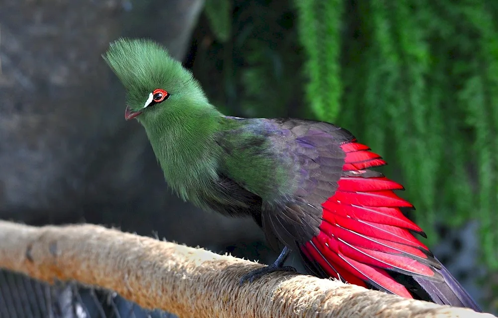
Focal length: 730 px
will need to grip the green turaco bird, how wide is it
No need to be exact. approx. 142 mm
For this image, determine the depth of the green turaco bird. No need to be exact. approx. 569 mm
